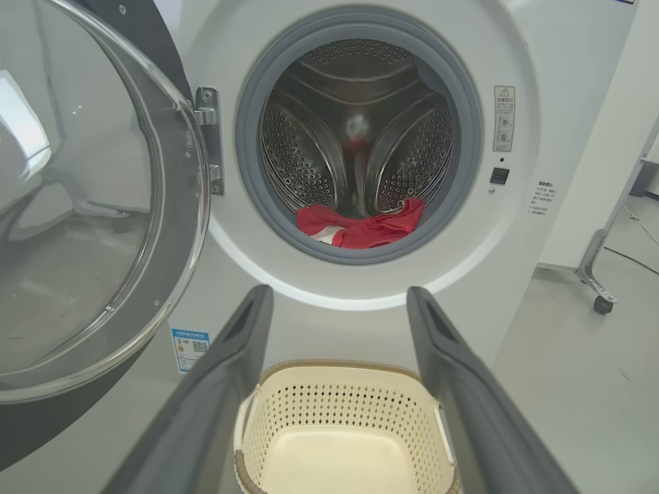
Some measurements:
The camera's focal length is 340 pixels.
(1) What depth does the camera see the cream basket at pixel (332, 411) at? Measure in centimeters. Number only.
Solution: 56.8
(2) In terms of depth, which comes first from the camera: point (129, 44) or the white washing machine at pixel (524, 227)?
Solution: point (129, 44)
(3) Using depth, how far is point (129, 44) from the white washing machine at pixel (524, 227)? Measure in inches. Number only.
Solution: 18.9
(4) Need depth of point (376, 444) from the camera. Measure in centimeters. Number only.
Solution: 56.1
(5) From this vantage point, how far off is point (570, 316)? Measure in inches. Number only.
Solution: 39.1
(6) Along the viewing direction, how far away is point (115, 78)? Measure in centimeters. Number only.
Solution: 27.9
